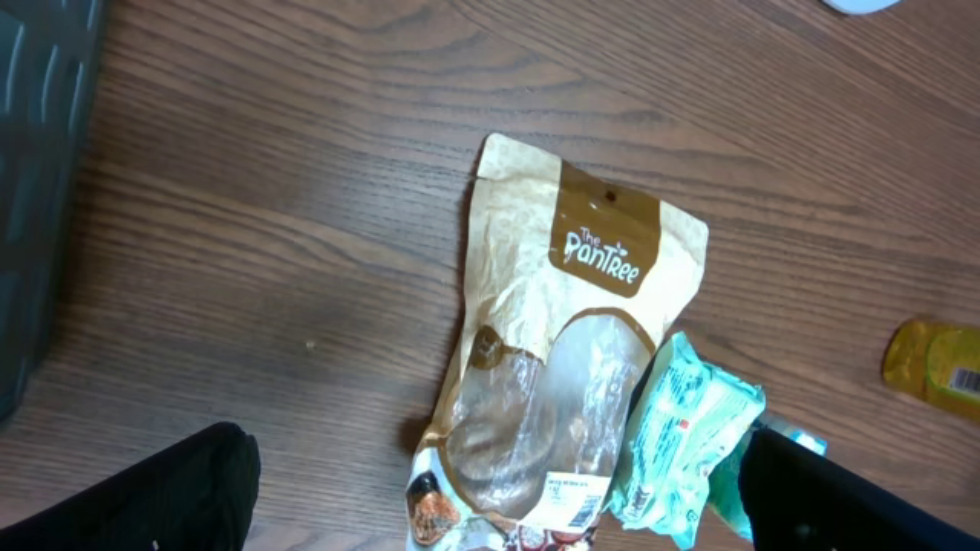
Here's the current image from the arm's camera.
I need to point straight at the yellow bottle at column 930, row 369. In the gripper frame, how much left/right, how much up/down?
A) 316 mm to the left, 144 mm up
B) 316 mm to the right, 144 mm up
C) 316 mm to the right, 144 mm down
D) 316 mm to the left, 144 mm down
C
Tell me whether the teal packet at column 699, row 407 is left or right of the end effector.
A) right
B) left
A
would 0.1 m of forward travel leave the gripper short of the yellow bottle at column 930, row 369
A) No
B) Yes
B
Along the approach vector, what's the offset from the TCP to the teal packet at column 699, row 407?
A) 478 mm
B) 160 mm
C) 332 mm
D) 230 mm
B
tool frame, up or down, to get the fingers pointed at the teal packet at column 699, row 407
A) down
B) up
A
